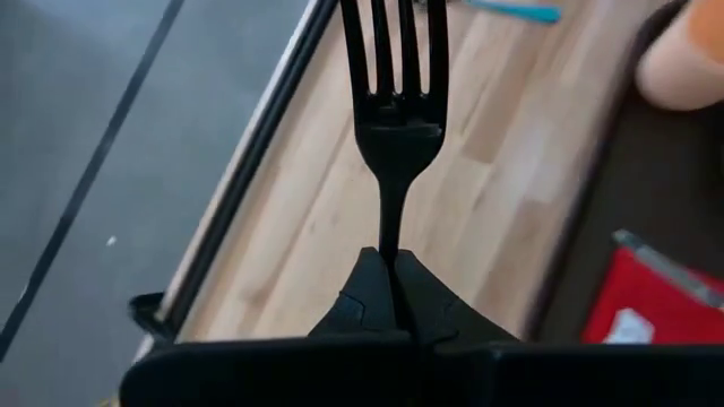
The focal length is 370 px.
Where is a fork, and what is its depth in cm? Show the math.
Pixel: (401, 119)
Opposite edges: (355, 136), (445, 126)
Apparent span = sqrt((445 - 355)^2 + (136 - 126)^2) = 91 px
Actual span: about 2.5 cm
Distance = focal length * actual span / apparent span = 370 * 2.5 / 91 = 10.2 cm
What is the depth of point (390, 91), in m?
0.10
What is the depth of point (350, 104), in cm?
47.9
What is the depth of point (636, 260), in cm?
36.8
